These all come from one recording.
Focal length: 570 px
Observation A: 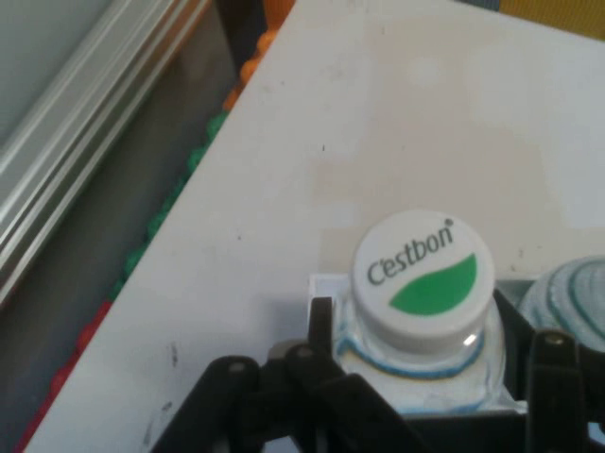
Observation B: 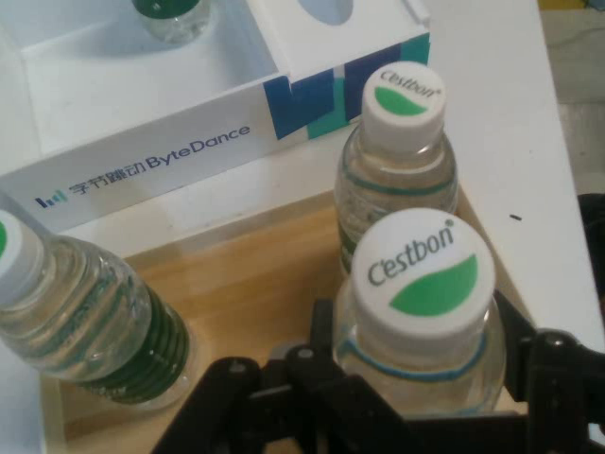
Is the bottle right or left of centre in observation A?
right
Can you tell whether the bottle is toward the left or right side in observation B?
right
